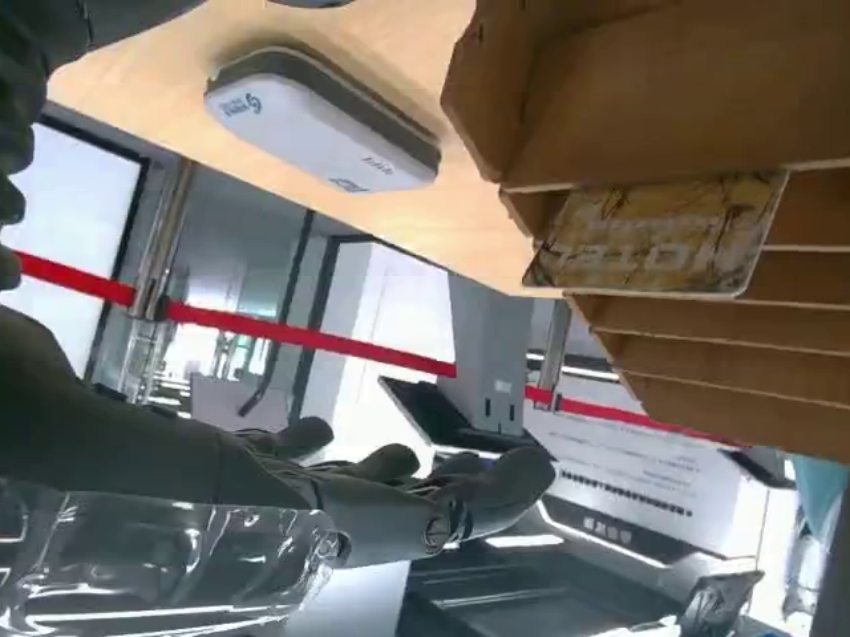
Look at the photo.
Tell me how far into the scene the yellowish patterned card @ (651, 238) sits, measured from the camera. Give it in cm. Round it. 12
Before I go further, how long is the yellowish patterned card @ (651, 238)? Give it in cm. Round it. 5
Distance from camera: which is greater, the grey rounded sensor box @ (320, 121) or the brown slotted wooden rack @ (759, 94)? grey rounded sensor box
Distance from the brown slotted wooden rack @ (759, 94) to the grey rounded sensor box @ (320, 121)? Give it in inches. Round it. 9
